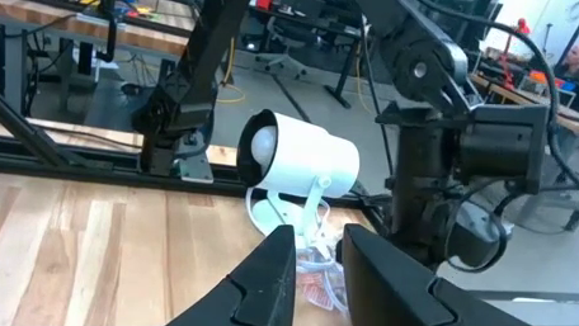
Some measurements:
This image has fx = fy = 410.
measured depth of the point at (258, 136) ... 0.57 meters
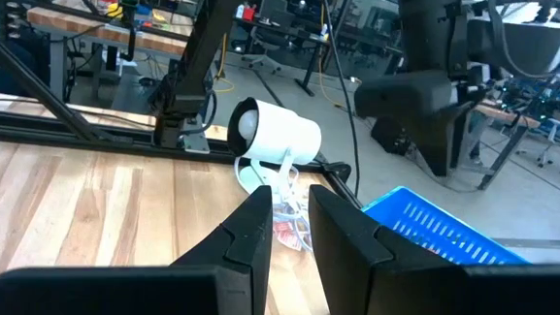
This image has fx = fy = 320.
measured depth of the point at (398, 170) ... 3.27 meters
